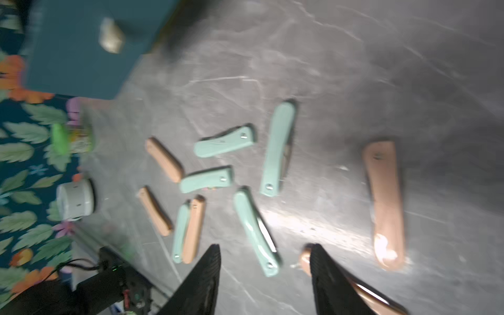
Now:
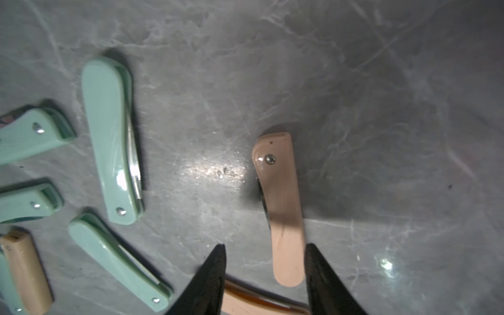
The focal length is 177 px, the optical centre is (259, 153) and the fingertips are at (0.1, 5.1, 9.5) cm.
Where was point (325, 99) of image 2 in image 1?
[419, 121]
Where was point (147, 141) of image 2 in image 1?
[294, 146]
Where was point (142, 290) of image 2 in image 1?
[262, 255]
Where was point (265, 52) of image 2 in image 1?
[377, 96]
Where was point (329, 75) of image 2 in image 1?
[422, 107]
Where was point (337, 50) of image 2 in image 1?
[426, 93]
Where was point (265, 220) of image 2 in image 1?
[368, 208]
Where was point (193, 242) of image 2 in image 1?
[307, 221]
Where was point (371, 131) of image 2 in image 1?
[458, 141]
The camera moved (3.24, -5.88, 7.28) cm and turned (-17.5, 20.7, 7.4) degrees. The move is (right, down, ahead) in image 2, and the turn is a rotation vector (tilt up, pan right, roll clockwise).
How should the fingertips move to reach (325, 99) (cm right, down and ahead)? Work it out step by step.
Match in image 1: (419, 121)
Lens distortion: small
Without the rotation = (419, 121) rotated by (17.5, -20.7, -7.4) degrees = (331, 59)
Parallax in y = 59 - 99 = -40 px
Pixels from centre = 59 - 153 = -94 px
Depth = (focal length * move down - pixels from centre * move ahead) / parallax = (177 * (-5.88) - (-94) * 7.28) / (-40) = (-1040.76 - (-684.32)) / (-40) = -356.44 / (-40) = 8.9 cm
Right of the camera ≈ 3.3 cm
Down from the camera ≈ -2.5 cm
Offset = (right, down, depth) - fingertips = (3.3, -2.5, 8.9) - (0.1, 5.1, 9.5) = (3.2, -7.6, -0.6) cm
Between the fingers? no
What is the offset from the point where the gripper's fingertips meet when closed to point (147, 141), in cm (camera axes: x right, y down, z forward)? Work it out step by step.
Match in image 1: (294, 146)
Lens distortion: small
Without the rotation = (294, 146) rotated by (17.5, -20.7, -7.4) degrees = (224, 89)
Parallax in x = 224 - 147 = 77 px
Pixels from centre = 224 - 259 = -35 px
Depth = (focal length * move right - pixels from centre * move ahead) / parallax = (177 * 3.24 - (-35) * 7.28) / 77 = (573.48 - (-254.8)) / 77 = 828.28 / 77 = 10.8 cm
Right of the camera = (x - centre x) * depth / focal length = (147 - 259) * 10.8 / 177 = -6.8 cm
Down from the camera = (y - centre y) * depth / focal length = (141 - 153) * 10.8 / 177 = -0.7 cm
Offset = (right, down, depth) - fingertips = (-6.8, -0.7, 10.8) - (0.1, 5.1, 9.5) = (-6.9, -5.8, 1.3) cm
Between the fingers? no
